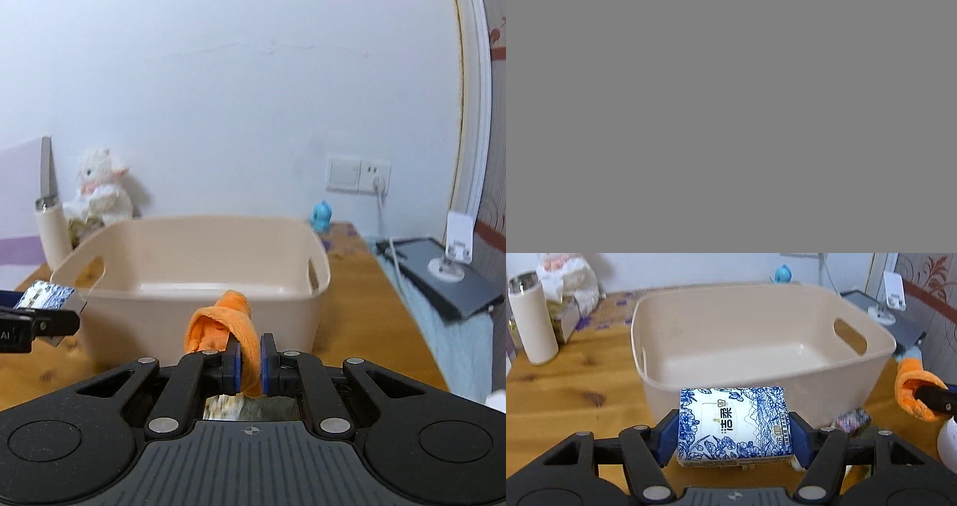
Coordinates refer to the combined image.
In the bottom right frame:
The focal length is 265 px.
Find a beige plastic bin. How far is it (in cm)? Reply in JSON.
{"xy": [873, 376], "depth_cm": 27.6}
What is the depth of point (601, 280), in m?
0.608
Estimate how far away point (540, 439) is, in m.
0.253
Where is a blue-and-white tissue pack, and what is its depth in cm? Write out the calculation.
Position in the image: (735, 426)
Opposite edges: (679, 428), (789, 426)
Span in the image = sqrt((789 - 679)^2 + (428 - 426)^2) = 110 px
Real span ≈ 5.8 cm
Depth = focal length * real span / span in the image = 265 * 5.8 / 110 = 14.0 cm
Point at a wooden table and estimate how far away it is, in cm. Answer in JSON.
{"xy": [557, 390], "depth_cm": 32.8}
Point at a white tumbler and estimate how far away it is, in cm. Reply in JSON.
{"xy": [533, 324], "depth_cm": 33.2}
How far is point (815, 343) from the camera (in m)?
0.443
